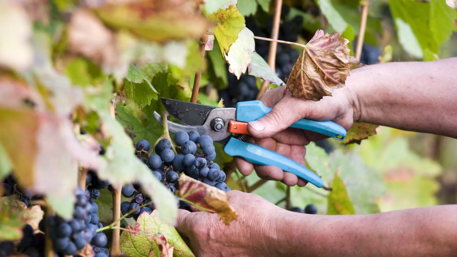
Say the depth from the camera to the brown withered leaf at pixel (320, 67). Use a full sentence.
Relative to the camera, the brown withered leaf at pixel (320, 67) sits at a depth of 0.624m.
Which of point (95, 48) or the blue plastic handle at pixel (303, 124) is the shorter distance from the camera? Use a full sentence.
Of the blue plastic handle at pixel (303, 124) and point (95, 48), the one nearer the lens is point (95, 48).
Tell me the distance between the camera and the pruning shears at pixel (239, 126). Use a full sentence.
The pruning shears at pixel (239, 126) sit 0.663m from the camera.
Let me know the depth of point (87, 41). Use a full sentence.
The z-distance from the camera to point (87, 41) is 0.395m.
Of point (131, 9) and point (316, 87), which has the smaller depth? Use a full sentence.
From the camera's viewpoint, the closer of point (131, 9) and point (316, 87) is point (131, 9).
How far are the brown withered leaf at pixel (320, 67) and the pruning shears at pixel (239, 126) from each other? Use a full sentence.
The distance from the brown withered leaf at pixel (320, 67) to the pruning shears at pixel (239, 126) is 0.107m.
